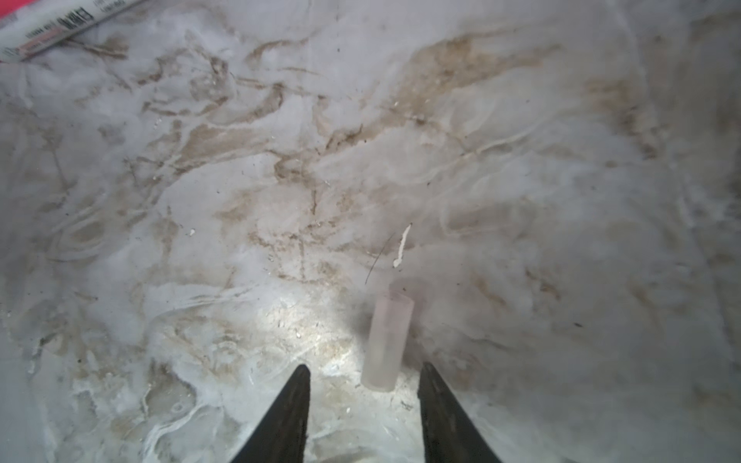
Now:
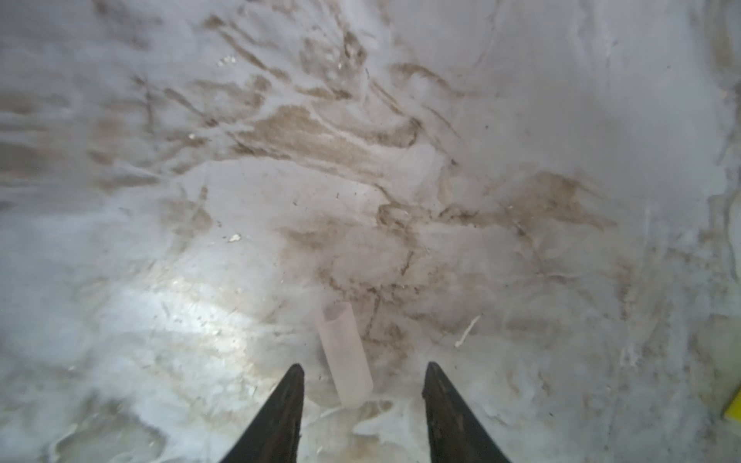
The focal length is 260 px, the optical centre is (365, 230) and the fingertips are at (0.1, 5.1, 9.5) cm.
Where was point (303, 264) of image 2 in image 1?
[236, 234]
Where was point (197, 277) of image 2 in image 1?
[181, 267]
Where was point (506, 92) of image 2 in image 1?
[344, 8]
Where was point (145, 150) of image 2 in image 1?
[137, 198]
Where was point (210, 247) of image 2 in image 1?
[181, 243]
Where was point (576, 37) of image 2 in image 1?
out of view
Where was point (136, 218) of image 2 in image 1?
[143, 240]
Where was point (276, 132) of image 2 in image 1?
[193, 150]
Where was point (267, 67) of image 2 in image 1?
[177, 112]
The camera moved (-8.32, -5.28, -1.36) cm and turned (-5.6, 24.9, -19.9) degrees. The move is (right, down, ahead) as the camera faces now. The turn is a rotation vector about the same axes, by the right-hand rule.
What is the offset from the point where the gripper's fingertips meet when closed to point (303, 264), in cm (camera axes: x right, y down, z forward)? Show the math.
Match in image 1: (236, 234)
Lens distortion: small
Without the rotation = (236, 234) rotated by (5.6, -24.9, 19.9) degrees = (56, 115)
Shift in x = 56 − 303 = -247 px
Pixels from centre = 56 − 365 = -309 px
Depth = (focal length × move right − pixels from centre × move ahead) ÷ shift = (260 × (-8.32) − (-309) × (-1.36)) ÷ (-247) = (-2163.2 − 420.24) ÷ (-247) = -2583.44 ÷ (-247) = 10.5 cm
Right of the camera = (x − centre x) × depth ÷ focal length = (303 − 365) × 10.5 ÷ 260 = -2.5 cm
Down from the camera = (y − centre y) × depth ÷ focal length = (264 − 230) × 10.5 ÷ 260 = 1.4 cm
Offset = (right, down, depth) − fingertips = (-2.5, 1.4, 10.5) − (0.1, 5.1, 9.5) = (-2.6, -3.7, 1.0) cm
Between the fingers? no
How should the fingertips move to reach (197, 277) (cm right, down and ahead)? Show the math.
Match in image 1: (181, 267)
Lens distortion: small
Without the rotation = (181, 267) rotated by (5.6, -24.9, 19.9) degrees = (-86, 122)
Shift in x = -86 − 197 = -283 px
Pixels from centre = -86 − 365 = -451 px
Depth = (focal length × move right − pixels from centre × move ahead) ÷ shift = (260 × (-8.32) − (-451) × (-1.36)) ÷ (-283) = (-2163.2 − 613.36) ÷ (-283) = -2776.56 ÷ (-283) = 9.8 cm
Right of the camera = (x − centre x) × depth ÷ focal length = (197 − 365) × 9.8 ÷ 260 = -6.3 cm
Down from the camera = (y − centre y) × depth ÷ focal length = (277 − 230) × 9.8 ÷ 260 = 1.8 cm
Offset = (right, down, depth) − fingertips = (-6.3, 1.8, 9.8) − (0.1, 5.1, 9.5) = (-6.4, -3.3, 0.3) cm
Between the fingers? no
